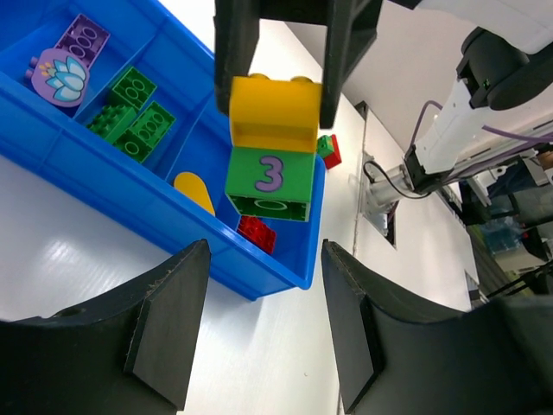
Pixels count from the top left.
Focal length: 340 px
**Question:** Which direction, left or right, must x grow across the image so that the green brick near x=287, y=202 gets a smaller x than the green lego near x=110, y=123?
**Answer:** Left.

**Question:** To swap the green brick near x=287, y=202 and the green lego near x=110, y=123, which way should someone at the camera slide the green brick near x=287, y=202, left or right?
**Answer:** Left.

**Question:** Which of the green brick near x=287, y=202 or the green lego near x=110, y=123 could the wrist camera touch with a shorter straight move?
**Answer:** The green brick.

